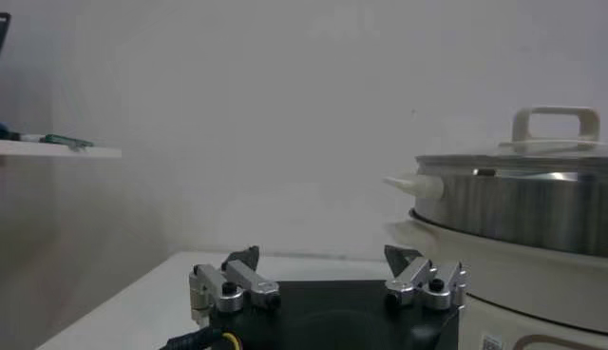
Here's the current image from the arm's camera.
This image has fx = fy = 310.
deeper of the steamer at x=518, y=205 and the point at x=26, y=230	The point at x=26, y=230.
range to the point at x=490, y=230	27.0 centimeters.
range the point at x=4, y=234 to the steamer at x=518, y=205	96.7 centimeters.
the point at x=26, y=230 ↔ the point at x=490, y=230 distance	90.3 centimeters.
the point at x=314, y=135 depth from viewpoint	66.9 centimeters.
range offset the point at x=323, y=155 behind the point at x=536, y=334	41.8 centimeters.
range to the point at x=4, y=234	69.6 centimeters.
